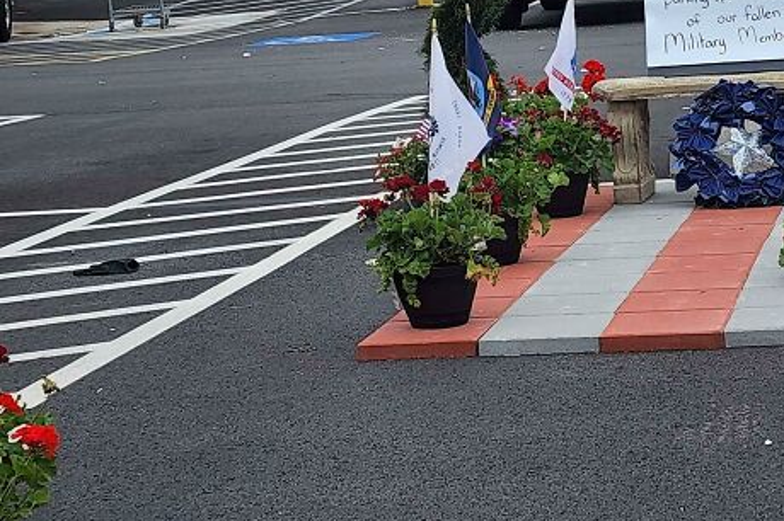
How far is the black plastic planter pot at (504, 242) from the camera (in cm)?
855.5
